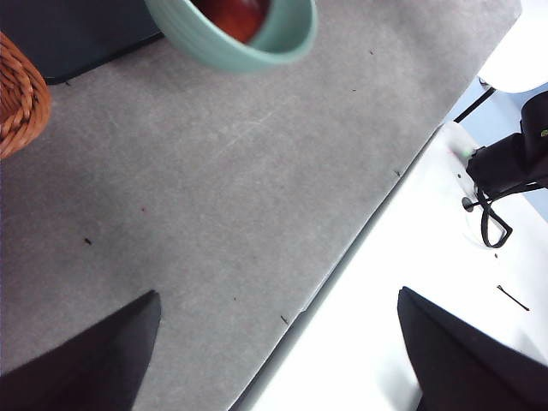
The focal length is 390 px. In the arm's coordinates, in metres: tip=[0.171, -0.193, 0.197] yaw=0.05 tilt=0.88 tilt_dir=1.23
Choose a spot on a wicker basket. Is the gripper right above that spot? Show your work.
Wicker basket: pixel (26, 100)
Spot straight below the gripper: (174, 347)
Error right in the picture ≈ -0.108 m
Error up in the picture ≈ 0.120 m
Picture right, in the arm's axes = (cos(yaw), sin(yaw)) = (cos(0.05), sin(0.05)) = (0.999, 0.050)
Picture up, in the arm's axes = (-sin(yaw), cos(yaw)) = (-0.050, 0.999)
Move = error right × picture right + error up × picture up = -0.108 × (0.999, 0.050) + 0.120 × (-0.050, 0.999) = (-0.114, 0.114) m
Goal = tip + move = (0.171, -0.193) + (-0.114, 0.114) = (0.057, -0.079) m
Distance to move = √((-0.114)² + 0.114²) = 0.161 m
Lined up (within 0.02 m)? 0.161 ≥ 0.02, so no
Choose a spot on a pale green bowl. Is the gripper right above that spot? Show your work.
Pale green bowl: pixel (223, 56)
Spot straight below the gripper: (174, 347)
Error right in the picture ≈ -0.005 m (measured parallel to the ground, though from here the point appears right of the landing spot)
Error up in the picture ≈ 0.174 m
Picture right, in the arm's axes = (cos(yaw), sin(yaw)) = (cos(0.05), sin(0.05)) = (0.999, 0.050)
Picture up, in the arm's axes = (-sin(yaw), cos(yaw)) = (-0.050, 0.999)
Move = error right × picture right + error up × picture up = -0.005 × (0.999, 0.050) + 0.174 × (-0.050, 0.999) = (-0.014, 0.174) m
Goal = tip + move = (0.171, -0.193) + (-0.014, 0.174) = (0.157, -0.019) m
Distance to move = √((-0.014)² + 0.174²) = 0.175 m
Lined up (within 0.02 m)? 0.175 ≥ 0.02, so no
